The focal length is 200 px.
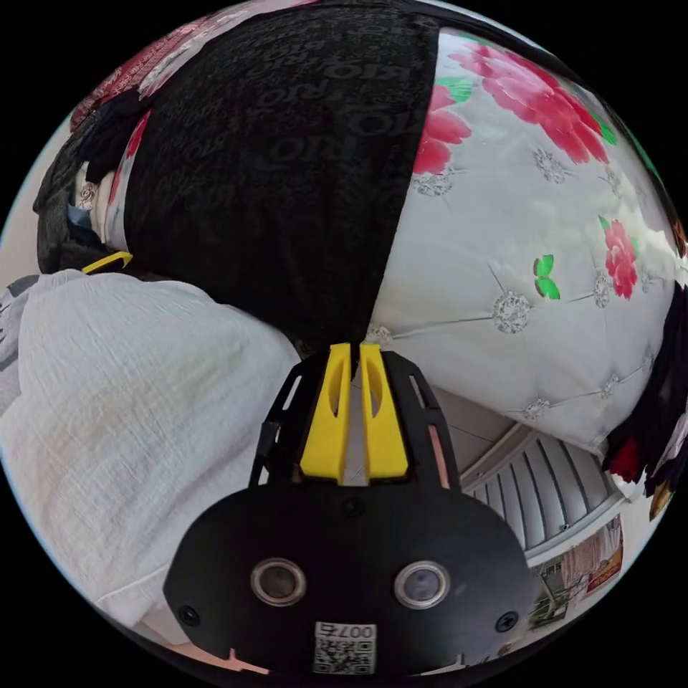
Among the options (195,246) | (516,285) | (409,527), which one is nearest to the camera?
(409,527)

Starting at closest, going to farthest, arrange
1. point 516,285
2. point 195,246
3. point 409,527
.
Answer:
point 409,527, point 516,285, point 195,246

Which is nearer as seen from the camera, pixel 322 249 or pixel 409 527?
pixel 409 527

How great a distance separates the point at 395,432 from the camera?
0.068 meters

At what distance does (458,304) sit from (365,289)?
6.9cm

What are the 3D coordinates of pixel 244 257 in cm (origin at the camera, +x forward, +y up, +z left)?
(15.4, 8.5, 9.1)

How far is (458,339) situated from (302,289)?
5.09 inches

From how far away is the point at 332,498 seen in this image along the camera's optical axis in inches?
1.81

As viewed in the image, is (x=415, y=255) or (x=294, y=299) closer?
(x=415, y=255)

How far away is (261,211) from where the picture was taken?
13.2 cm

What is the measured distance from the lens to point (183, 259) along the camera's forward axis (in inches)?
6.66

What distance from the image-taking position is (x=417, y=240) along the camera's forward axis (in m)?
0.119

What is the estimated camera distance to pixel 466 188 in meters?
0.095

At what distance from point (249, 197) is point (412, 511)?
21.7cm

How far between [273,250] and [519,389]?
246 mm

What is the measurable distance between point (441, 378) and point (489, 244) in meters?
0.114

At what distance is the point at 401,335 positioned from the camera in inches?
6.03

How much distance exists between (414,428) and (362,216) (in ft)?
0.439

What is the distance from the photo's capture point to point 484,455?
3.370ft

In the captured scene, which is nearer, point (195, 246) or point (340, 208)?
point (340, 208)

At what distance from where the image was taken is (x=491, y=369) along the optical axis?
0.137 metres

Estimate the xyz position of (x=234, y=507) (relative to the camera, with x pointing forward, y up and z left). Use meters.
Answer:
(0.042, -0.045, 0.032)

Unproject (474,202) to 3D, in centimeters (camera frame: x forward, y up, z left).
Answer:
(9.8, 10.3, -8.9)
